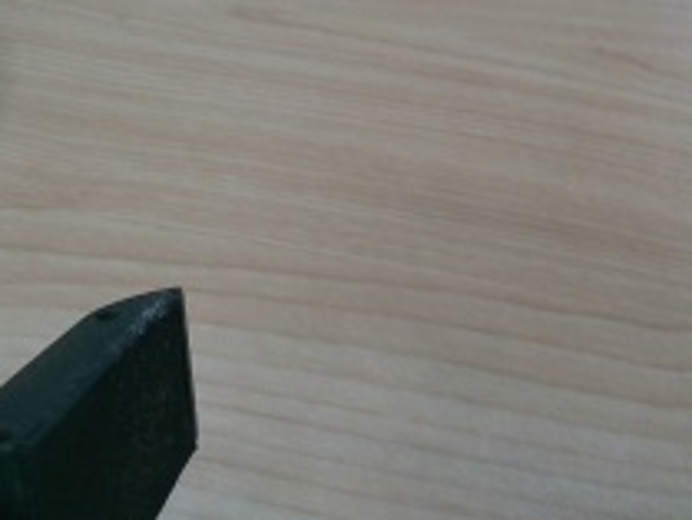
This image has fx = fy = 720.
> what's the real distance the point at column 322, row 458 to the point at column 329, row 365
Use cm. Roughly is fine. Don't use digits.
two centimetres
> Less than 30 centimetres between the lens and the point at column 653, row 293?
yep
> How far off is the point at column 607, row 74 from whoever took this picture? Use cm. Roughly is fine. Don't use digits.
twenty centimetres
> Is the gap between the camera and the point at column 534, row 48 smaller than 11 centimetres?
nope
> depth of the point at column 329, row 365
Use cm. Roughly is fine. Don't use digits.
fifteen centimetres
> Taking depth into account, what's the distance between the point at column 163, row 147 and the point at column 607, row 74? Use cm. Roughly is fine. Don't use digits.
thirteen centimetres
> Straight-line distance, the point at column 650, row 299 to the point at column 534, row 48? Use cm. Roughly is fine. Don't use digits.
nine centimetres
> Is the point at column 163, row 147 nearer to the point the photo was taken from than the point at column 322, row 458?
nope
